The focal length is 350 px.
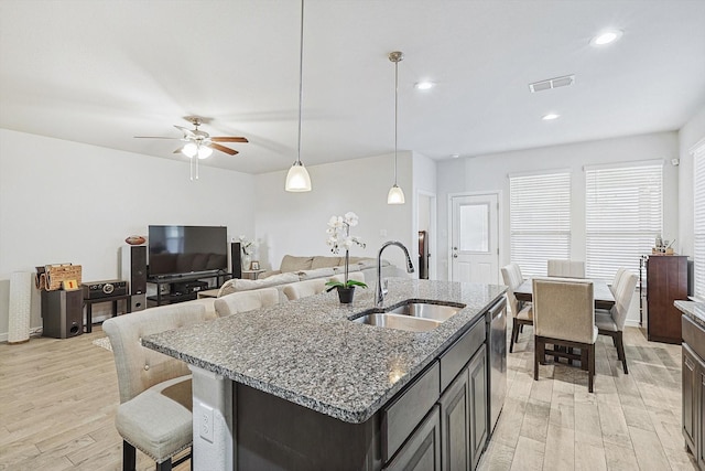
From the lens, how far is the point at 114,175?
549cm

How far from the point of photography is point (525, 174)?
18.7 ft

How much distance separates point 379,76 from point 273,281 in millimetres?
2183

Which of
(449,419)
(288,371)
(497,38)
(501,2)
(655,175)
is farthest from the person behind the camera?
(655,175)

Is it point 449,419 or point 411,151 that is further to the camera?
point 411,151

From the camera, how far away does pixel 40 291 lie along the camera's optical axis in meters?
4.77

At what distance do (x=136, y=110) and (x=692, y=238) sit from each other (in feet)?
21.6

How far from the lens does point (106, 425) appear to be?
249cm

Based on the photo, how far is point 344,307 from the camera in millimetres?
2029

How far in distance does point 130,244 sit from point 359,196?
3823 millimetres

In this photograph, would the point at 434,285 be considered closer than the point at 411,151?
Yes

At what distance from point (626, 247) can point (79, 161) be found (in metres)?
8.12

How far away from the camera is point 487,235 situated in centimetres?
616

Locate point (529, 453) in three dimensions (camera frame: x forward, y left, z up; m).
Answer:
(2.16, -1.10, -1.36)

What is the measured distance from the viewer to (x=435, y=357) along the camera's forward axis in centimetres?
135

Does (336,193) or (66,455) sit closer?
(66,455)

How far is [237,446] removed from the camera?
4.08ft

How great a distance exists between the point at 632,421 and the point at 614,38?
8.98 feet

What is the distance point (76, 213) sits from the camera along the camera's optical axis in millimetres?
5086

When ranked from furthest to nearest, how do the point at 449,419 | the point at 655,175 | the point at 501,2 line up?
1. the point at 655,175
2. the point at 501,2
3. the point at 449,419

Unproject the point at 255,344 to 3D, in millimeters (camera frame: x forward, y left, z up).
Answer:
(1347, 379, -424)

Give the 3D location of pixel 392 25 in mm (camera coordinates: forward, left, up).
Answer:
(2281, -265, 1379)

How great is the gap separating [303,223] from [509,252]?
389 cm
